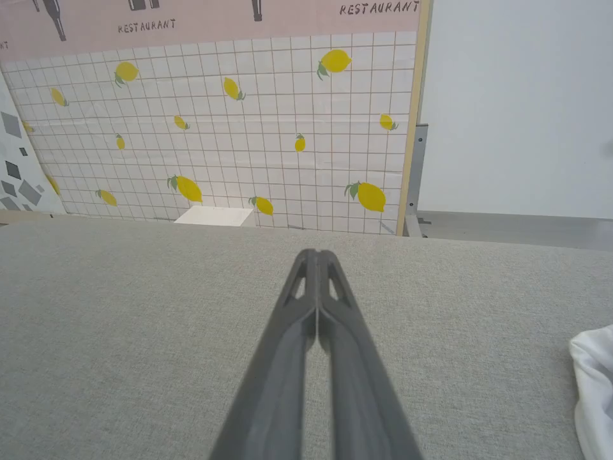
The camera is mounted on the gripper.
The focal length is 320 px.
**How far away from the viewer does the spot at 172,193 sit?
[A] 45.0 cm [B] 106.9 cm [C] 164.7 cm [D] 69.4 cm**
B

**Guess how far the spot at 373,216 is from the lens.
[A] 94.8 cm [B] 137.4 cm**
A

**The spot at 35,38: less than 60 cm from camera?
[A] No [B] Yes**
A

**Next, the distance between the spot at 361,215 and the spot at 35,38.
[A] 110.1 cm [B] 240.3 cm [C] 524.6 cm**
A

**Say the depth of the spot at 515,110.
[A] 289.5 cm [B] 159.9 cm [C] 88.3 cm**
C

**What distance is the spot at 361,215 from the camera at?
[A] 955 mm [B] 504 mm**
A

